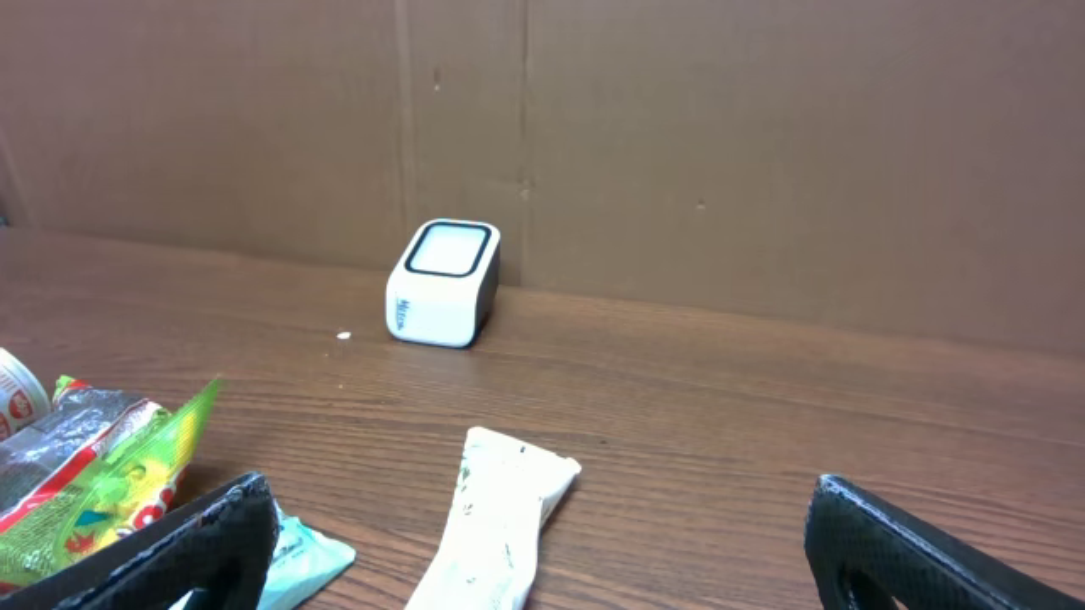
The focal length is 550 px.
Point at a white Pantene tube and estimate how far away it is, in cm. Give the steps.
Location: (514, 480)
Opposite edges: (448, 519), (536, 550)
Span in the image = √((536 - 448)² + (550 - 519)²) = 93 px
Actual span ≈ 5.3 cm
Depth = focal length · actual span / span in the image = 550 · 5.3 / 93 = 31.3 cm
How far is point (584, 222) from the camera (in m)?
0.62
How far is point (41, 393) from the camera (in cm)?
36.0
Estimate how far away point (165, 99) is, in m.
0.69
